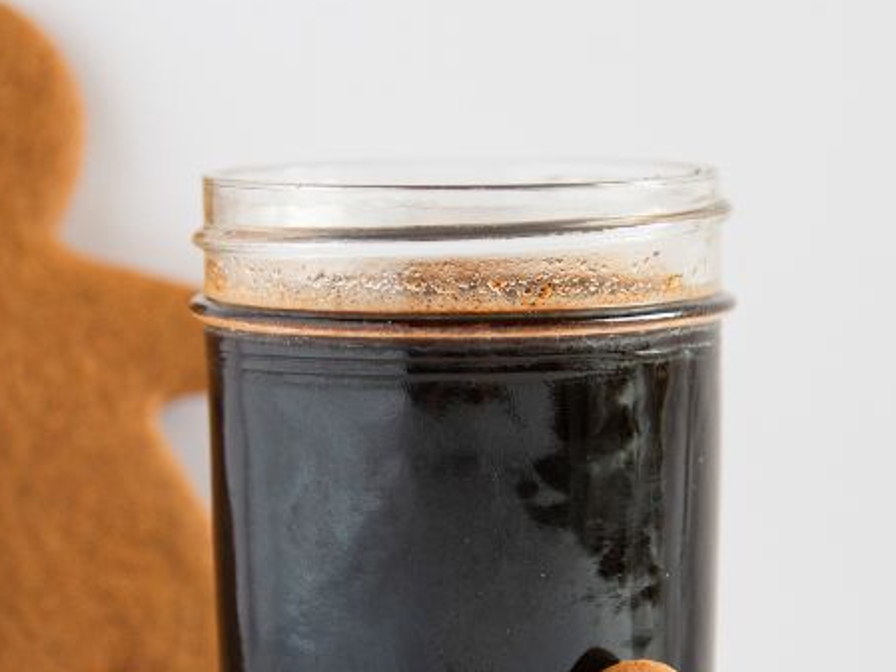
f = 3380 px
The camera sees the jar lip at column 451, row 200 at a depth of 17 in.
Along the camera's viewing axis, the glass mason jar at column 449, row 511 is 17 in out.
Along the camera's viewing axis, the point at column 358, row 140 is 21 in out.
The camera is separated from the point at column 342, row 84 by 21 in.
